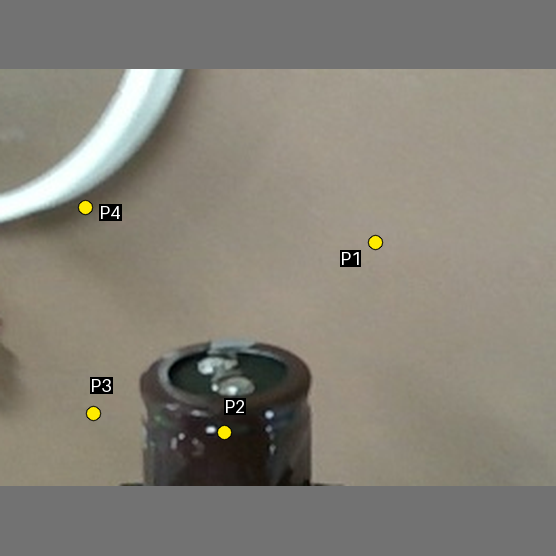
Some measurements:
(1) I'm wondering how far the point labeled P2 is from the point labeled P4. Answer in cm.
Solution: The distance is about 17.5 cm.
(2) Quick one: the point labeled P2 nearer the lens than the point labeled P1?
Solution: yep
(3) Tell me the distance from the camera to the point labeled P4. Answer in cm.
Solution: Depth: 29.1 cm.
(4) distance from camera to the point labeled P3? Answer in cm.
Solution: It's about 30.8 cm away.
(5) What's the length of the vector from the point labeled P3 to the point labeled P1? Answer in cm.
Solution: Roughly 12.5 cm in a straight line.
